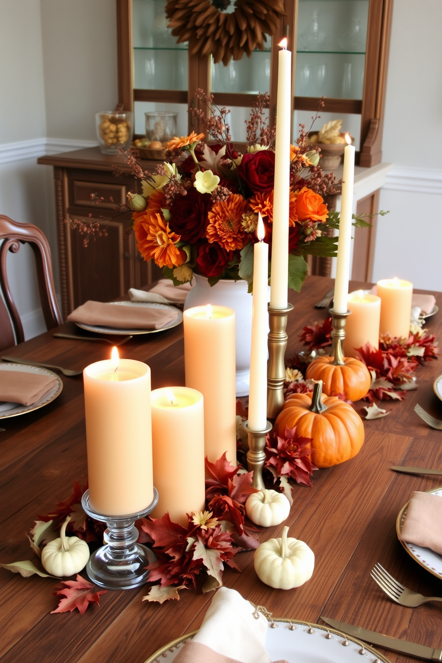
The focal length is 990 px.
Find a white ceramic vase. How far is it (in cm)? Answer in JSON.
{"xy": [241, 315], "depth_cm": 181.4}
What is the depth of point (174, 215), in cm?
172.4
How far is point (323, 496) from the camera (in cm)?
153.7
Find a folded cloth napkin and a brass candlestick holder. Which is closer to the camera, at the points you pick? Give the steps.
Folded cloth napkin: at (122, 316), depth: about 216.4 cm
Brass candlestick holder: at (276, 359), depth: about 157.5 cm
Comparison: 157.5 < 216.4
Answer: brass candlestick holder
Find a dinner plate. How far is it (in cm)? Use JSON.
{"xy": [138, 331], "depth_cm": 212.0}
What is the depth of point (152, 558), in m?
1.378
